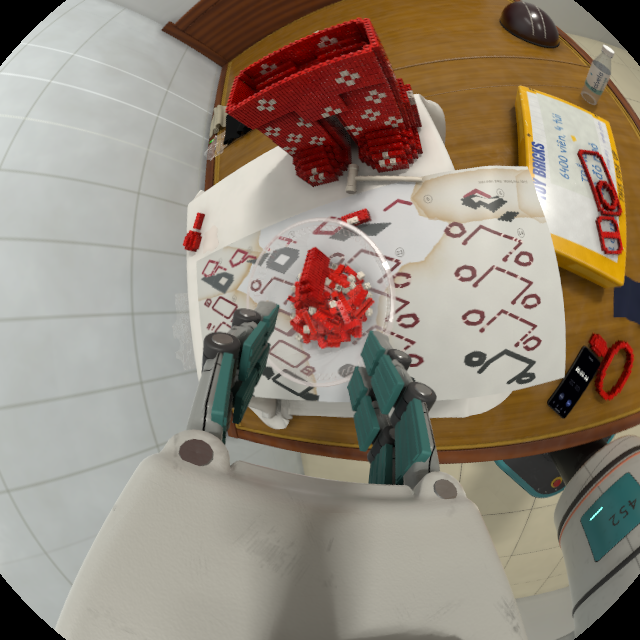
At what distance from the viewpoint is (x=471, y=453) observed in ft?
1.400

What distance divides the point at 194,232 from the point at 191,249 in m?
0.031

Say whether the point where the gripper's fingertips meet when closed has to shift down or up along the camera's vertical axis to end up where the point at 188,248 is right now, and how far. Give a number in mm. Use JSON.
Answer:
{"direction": "up", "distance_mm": 152}

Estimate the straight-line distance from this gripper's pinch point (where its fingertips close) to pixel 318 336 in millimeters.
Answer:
108

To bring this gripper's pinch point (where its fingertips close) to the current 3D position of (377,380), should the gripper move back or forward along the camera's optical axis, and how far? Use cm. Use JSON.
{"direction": "back", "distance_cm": 2.2}

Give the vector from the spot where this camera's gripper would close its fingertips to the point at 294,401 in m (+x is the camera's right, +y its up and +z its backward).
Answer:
(-0.066, -0.195, -0.493)

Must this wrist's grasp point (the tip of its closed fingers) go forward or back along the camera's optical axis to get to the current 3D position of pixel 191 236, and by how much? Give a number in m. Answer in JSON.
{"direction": "forward", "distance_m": 0.223}

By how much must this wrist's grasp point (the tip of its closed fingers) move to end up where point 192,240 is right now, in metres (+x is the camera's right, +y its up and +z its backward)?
(-0.218, 0.164, -0.226)

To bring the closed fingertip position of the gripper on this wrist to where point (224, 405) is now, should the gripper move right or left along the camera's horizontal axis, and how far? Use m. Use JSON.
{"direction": "left", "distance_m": 0.023}

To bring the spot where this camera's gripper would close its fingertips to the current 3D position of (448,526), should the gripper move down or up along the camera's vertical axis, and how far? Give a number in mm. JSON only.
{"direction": "down", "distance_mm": 20}

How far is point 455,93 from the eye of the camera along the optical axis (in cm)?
37.6

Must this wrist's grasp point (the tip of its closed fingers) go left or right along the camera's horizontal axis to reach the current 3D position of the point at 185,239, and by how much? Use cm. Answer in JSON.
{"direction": "left", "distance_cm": 23.3}

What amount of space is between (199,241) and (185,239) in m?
0.027

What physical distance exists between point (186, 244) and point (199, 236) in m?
0.027

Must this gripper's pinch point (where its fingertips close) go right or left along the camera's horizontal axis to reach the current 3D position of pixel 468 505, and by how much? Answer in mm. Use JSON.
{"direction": "right", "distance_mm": 40}

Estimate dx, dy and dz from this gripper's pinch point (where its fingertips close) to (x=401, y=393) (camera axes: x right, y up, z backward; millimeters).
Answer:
(42, -9, 36)

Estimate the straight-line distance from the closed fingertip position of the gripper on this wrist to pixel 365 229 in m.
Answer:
0.165

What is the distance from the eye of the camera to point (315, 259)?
0.236m

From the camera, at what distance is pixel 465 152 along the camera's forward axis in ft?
1.311

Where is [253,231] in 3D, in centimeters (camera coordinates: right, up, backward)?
(-9.3, 12.4, -32.2)
